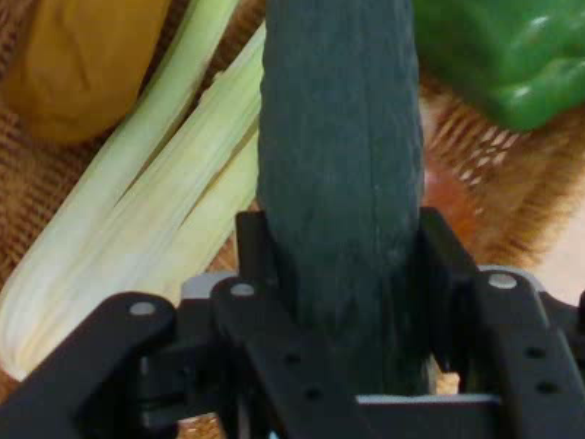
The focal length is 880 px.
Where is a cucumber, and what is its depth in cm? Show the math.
Pixel: (339, 113)
Opposite edges: (262, 103), (415, 100)
Span in pixels = sqrt((415 - 262)^2 + (103 - 100)^2) = 153 px
True span: about 3.2 cm
Distance = focal length * true span / span in pixels = 880 * 3.2 / 153 = 18.4 cm
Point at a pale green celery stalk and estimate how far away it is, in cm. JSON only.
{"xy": [171, 91], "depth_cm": 34.5}
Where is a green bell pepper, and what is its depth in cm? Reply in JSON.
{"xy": [524, 0], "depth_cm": 30.2}
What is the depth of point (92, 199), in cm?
33.3
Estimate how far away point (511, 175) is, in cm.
34.7
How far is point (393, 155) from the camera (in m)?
0.178
